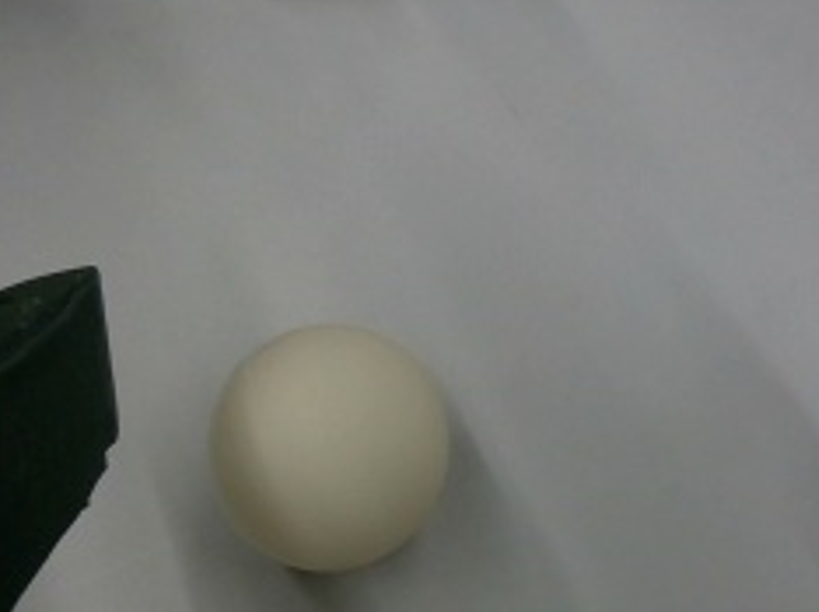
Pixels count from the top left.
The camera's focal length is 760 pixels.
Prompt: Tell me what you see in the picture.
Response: I see a smooth, off-white ball-like object on a plain greyish-white surface, with part of a dark gripper finger at the left edge.

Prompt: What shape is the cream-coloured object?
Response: Round, like a ball

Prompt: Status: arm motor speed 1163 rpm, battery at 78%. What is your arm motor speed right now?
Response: My arm motor speed is 1163 rpm.

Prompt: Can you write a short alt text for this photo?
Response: A pale, cream-coloured round object rests on a light grey surface beside a dark gripper finger.

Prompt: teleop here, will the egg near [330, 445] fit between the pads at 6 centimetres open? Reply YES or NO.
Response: YES

